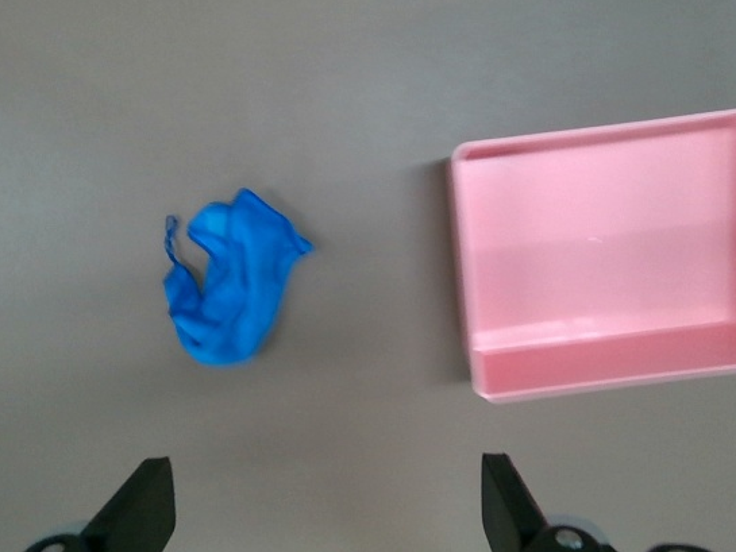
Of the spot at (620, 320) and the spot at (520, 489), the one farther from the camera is the spot at (620, 320).
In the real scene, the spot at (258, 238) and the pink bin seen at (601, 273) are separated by 37 centimetres, point to point.
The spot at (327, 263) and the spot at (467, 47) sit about 26 centimetres from each other.
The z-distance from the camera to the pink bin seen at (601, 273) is 57 centimetres.
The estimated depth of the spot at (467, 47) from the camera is 52 centimetres.
